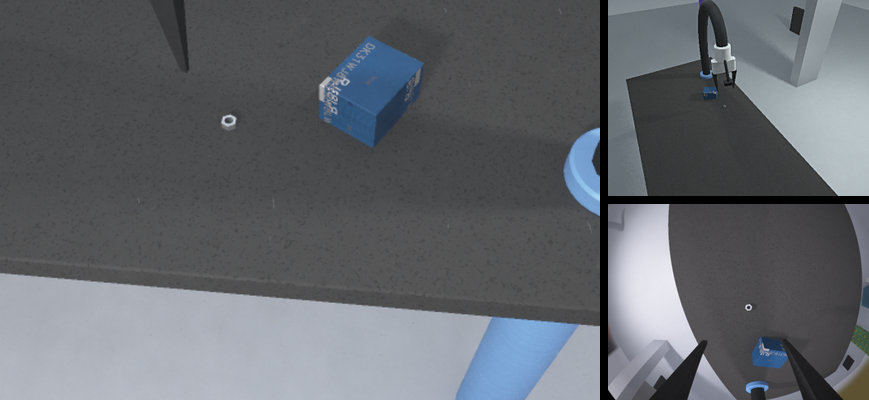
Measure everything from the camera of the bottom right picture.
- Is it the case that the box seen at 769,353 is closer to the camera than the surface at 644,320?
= Yes.
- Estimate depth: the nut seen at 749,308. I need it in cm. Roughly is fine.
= 22
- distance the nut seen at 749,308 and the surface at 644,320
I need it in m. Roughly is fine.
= 1.59
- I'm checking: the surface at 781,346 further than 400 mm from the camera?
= No.
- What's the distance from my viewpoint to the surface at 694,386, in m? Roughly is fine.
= 1.38
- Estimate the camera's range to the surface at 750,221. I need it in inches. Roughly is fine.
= 7
